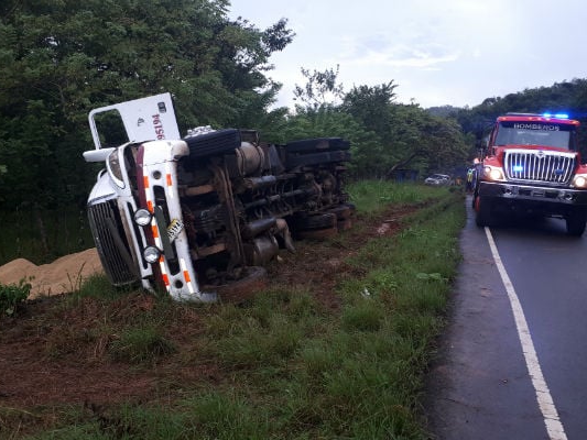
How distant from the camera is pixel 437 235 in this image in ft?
35.9

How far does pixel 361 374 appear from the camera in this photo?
13.4 ft

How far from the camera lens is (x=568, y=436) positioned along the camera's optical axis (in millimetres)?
3661

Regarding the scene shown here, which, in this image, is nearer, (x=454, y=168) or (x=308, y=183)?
(x=308, y=183)

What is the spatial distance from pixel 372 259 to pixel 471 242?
10.5 feet

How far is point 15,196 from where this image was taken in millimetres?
14035

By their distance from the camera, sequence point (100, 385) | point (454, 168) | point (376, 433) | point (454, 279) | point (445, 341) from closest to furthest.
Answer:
1. point (376, 433)
2. point (100, 385)
3. point (445, 341)
4. point (454, 279)
5. point (454, 168)

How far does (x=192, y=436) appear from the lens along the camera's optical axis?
3344 mm

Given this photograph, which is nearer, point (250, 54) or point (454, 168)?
point (250, 54)

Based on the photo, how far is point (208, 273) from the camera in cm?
628

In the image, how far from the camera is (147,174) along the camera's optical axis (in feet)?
19.1

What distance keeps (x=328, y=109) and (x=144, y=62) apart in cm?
1954

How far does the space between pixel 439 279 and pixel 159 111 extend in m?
4.20

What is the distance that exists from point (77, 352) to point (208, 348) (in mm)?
1135

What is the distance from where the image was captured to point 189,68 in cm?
1436

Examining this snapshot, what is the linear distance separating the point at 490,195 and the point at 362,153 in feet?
62.8

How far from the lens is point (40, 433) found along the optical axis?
3.36 meters

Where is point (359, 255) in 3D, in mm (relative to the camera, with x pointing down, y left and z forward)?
(553, -1021, 8858)

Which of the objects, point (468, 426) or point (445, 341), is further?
point (445, 341)

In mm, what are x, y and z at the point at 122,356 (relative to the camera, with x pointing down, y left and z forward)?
(1141, 1420, 4726)

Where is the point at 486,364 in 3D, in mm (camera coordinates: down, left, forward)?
(1209, -1608, 4803)

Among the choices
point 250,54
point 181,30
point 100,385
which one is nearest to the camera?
point 100,385

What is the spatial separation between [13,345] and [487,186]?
9.78 metres
